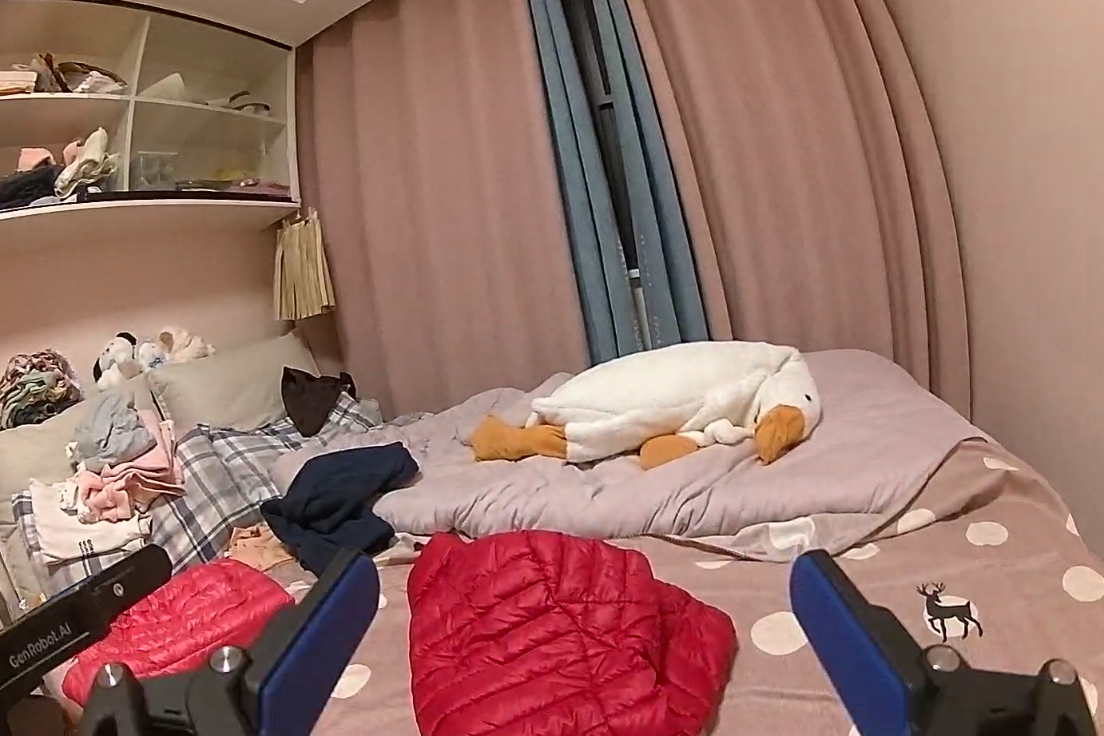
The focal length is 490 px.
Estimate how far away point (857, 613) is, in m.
0.08
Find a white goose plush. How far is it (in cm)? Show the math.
Location: (669, 401)
Opposite edges: (533, 410), (819, 399)
Size in the image = sqrt((819 - 533)**2 + (410 - 399)**2) = 286 px
Physical size ~ 56.6 cm
Distance from the camera = focal length * physical size / size in the image = 490 * 56.6 / 286 = 97.0 cm
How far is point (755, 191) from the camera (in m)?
1.30
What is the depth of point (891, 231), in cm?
123.6
